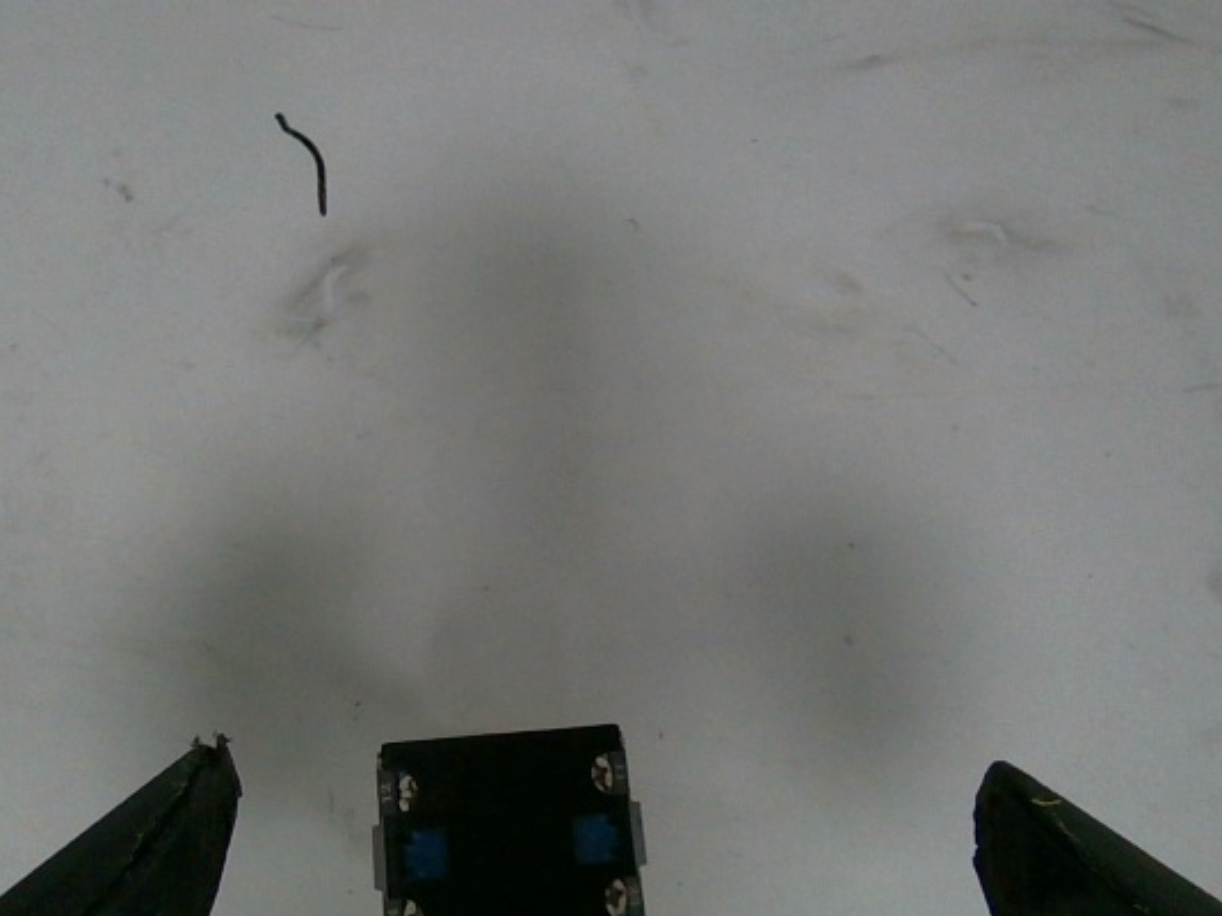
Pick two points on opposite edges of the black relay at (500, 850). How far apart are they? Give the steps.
Real size ≈ 3.4 cm
Opposite edges: (375, 862), (641, 837)
Apparent size = √((641 − 375)² + (862 − 837)²) = 267 px
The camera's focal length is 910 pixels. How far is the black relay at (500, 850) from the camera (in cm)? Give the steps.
Distance from the camera = focal length × real size ÷ apparent size = 910 × 3.4 ÷ 267 = 11.6 cm
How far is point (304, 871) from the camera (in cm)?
18.3
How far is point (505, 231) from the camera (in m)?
0.23
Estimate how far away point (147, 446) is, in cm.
21.0
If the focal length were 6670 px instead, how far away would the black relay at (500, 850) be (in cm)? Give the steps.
Distance from the camera = focal length × real size ÷ apparent size = 6670 × 3.4 ÷ 267 = 84.9 cm
